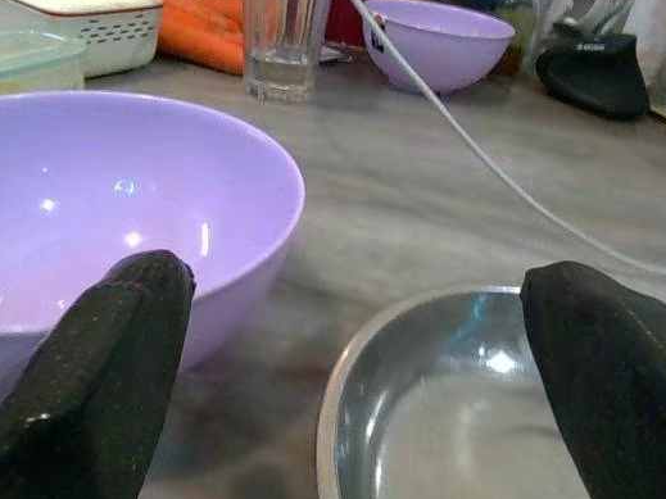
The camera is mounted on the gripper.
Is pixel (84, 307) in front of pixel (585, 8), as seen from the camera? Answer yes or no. Yes
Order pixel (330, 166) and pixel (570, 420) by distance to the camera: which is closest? Pixel (570, 420)
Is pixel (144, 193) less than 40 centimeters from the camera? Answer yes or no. Yes
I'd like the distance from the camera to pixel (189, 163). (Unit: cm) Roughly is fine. Approximately 21 centimeters
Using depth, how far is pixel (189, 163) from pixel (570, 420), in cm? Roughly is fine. Approximately 17 centimeters
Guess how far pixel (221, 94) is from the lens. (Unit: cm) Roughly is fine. Approximately 38 centimeters
